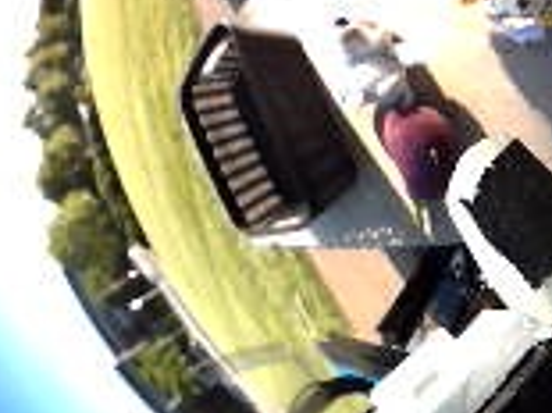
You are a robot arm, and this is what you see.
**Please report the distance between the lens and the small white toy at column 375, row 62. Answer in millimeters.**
290 mm

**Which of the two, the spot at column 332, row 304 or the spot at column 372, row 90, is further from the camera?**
The spot at column 332, row 304

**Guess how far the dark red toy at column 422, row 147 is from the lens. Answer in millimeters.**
278 mm

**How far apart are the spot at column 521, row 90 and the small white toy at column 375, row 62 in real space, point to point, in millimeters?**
190 mm

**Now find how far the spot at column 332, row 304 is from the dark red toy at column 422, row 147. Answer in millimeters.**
1927 mm

